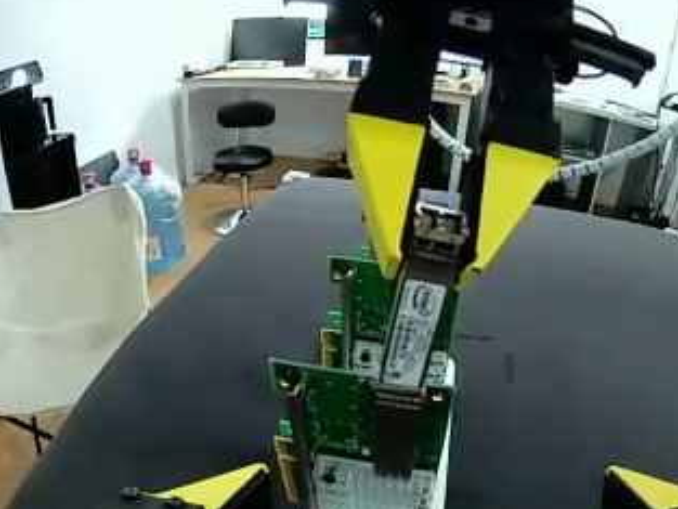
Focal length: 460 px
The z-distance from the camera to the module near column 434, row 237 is 13.6 cm.
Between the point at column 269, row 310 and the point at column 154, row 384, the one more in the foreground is the point at column 154, row 384.
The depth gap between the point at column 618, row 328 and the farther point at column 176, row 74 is 220.6 cm.
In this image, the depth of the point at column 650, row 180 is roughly 229.6 cm.
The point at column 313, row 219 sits 63.0 cm from the camera.
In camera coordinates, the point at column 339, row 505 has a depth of 17.5 cm.
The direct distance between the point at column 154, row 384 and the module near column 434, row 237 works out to 30.2 cm.
